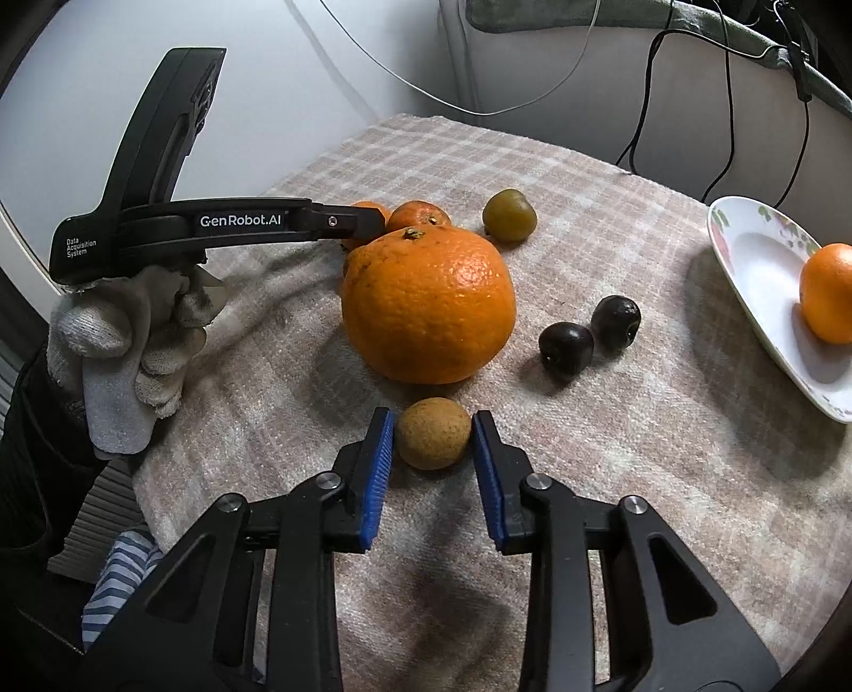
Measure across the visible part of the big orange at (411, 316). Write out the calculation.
Actual span: about 6.8 cm
Opposite edges: (370, 368), (478, 234)
Span in the image = sqrt((478 - 370)^2 + (368 - 234)^2) = 172 px
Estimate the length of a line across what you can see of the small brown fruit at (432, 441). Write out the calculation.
Actual span: about 2.7 cm
Opposite edges: (431, 471), (434, 397)
Span in the image = sqrt((434 - 431)^2 + (471 - 397)^2) = 74 px
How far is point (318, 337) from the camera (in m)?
0.17
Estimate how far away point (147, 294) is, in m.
0.11
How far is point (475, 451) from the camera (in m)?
0.11
